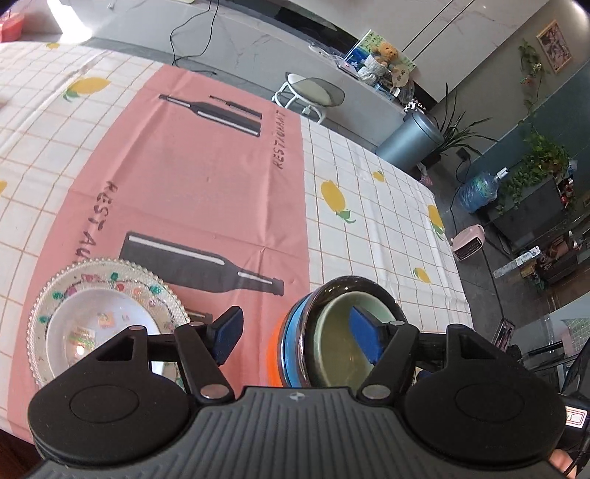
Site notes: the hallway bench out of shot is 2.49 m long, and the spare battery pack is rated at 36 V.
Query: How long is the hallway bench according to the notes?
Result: 2.49 m
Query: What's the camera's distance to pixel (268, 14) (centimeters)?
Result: ~108.1cm
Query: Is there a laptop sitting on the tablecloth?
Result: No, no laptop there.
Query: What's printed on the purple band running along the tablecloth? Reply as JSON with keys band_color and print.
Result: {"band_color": "pink, not purple", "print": "dark grey bottles and lettering"}
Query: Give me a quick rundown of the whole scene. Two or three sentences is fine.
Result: The gripper is over a table with a patterned cloth, with a floral plate and white dish on the left and nested bowls between the blue-padded jaws. Behind the table are a stool, a bin and a long light-coloured counter with small items on it. Plants and a water bottle are over on the right.
